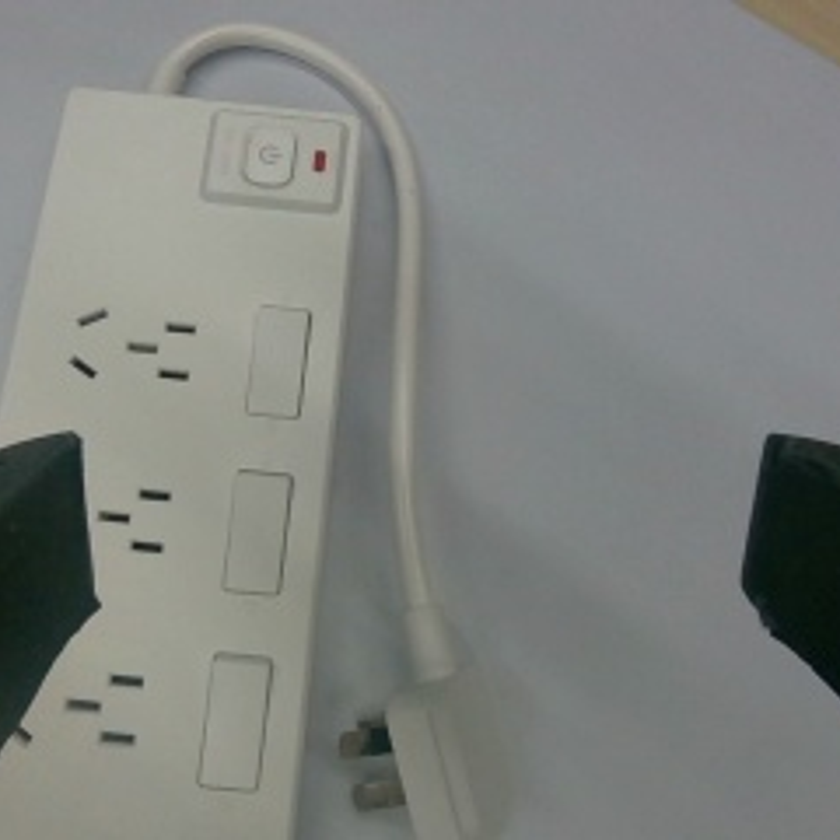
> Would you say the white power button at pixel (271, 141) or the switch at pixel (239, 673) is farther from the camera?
the white power button
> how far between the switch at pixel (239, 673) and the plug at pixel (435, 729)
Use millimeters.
~46 mm
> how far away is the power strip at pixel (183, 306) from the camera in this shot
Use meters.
~0.20 m
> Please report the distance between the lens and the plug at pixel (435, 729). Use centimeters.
~17 cm
